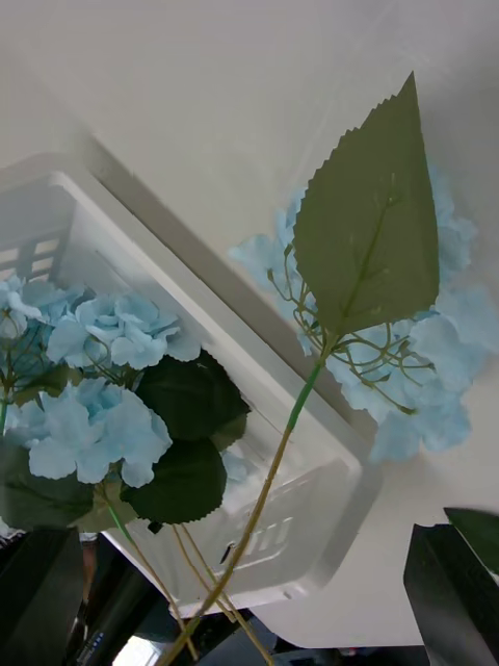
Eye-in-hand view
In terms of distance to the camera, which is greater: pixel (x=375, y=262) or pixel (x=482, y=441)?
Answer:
pixel (x=482, y=441)
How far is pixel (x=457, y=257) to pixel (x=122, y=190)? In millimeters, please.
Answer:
264
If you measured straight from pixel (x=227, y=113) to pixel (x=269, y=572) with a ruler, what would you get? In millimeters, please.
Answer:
329
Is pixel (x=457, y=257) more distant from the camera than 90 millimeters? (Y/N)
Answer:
Y.
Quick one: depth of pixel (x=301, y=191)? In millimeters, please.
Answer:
257
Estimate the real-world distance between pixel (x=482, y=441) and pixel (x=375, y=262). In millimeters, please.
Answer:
176
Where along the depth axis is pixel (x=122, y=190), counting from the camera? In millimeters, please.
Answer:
344
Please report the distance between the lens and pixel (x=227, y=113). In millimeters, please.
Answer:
267
